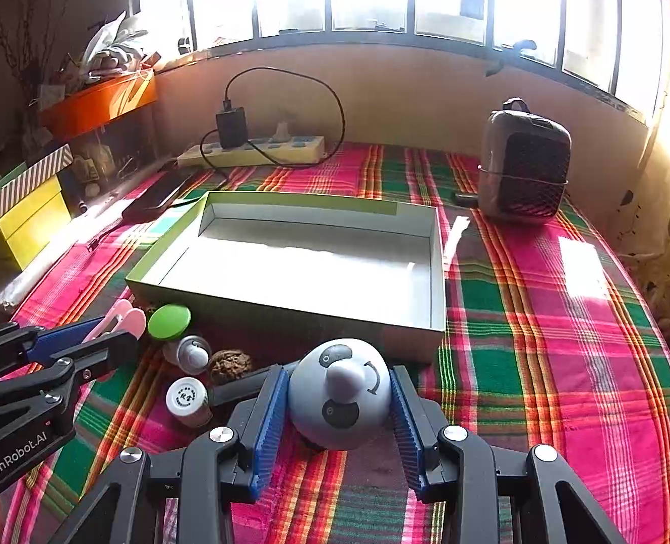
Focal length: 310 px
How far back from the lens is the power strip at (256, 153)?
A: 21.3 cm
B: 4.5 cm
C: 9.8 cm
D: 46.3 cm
D: 46.3 cm
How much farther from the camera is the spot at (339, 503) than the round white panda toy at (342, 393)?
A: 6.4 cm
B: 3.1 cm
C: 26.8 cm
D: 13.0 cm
B: 3.1 cm
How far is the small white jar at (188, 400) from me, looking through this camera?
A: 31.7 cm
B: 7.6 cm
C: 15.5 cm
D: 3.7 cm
C: 15.5 cm
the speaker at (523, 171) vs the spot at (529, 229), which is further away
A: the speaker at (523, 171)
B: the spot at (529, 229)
B: the spot at (529, 229)
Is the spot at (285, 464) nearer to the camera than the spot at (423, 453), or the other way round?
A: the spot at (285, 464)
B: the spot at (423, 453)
B: the spot at (423, 453)
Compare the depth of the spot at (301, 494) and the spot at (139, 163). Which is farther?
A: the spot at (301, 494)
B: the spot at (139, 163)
B: the spot at (139, 163)
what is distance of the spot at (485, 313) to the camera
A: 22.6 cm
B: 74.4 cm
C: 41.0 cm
A: 22.6 cm
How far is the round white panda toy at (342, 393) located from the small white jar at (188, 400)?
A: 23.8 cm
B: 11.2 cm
B: 11.2 cm
